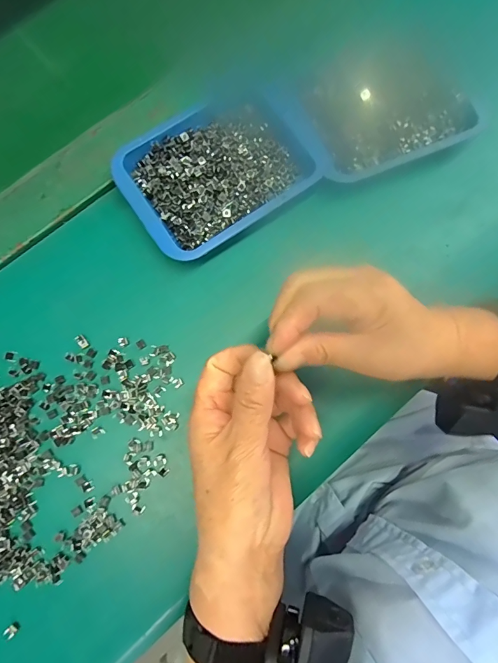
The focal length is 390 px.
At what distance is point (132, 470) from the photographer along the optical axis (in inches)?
11.75

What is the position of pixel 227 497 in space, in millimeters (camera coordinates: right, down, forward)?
(-11, 88, 210)

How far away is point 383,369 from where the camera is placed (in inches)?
9.23

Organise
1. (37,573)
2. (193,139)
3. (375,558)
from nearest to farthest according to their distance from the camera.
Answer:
(375,558) → (37,573) → (193,139)

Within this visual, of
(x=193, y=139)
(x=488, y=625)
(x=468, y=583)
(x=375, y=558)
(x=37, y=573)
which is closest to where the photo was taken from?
(x=488, y=625)

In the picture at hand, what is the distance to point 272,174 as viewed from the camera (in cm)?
34.1

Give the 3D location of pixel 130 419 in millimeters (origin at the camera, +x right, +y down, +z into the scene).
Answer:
(-92, 69, 306)

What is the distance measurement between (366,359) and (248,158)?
8.34 inches

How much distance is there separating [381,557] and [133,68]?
1.549 ft

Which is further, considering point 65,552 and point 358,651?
point 65,552

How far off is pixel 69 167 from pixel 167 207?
9.5cm

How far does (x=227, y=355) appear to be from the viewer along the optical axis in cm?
24.8

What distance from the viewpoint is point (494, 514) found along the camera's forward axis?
225 millimetres

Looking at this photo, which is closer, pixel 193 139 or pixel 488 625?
pixel 488 625

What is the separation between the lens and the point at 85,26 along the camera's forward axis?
0.37m

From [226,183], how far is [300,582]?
0.35 meters

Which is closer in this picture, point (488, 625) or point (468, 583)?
point (488, 625)

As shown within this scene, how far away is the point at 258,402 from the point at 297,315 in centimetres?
5.3

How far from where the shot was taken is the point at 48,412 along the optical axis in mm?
308

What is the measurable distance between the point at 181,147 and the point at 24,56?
187 millimetres

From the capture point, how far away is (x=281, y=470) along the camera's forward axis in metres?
0.26

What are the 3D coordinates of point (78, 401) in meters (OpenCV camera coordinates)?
(-0.134, 0.055, 0.308)

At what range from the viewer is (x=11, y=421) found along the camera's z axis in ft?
0.99
